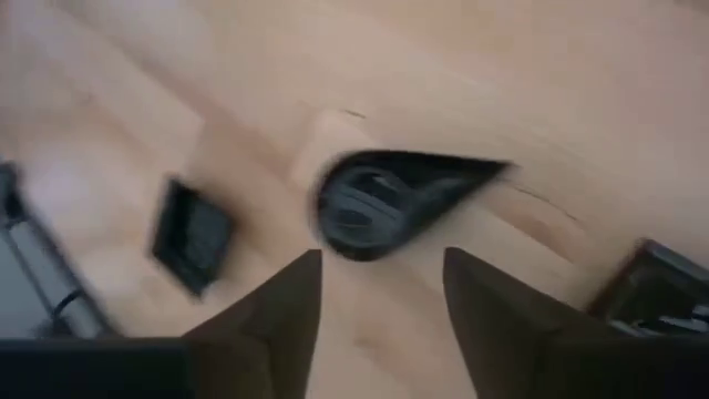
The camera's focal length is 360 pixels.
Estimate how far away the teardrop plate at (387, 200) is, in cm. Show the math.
Actual span ~ 3.5 cm
Opposite edges: (379, 151), (431, 224)
Span in pixels = sqrt((431 - 379)**2 + (224 - 151)**2) = 90 px
Distance = focal length * actual span / span in pixels = 360 * 3.5 / 90 = 14.0 cm
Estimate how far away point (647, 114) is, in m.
0.120
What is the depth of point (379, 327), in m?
0.174
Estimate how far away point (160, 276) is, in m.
0.262
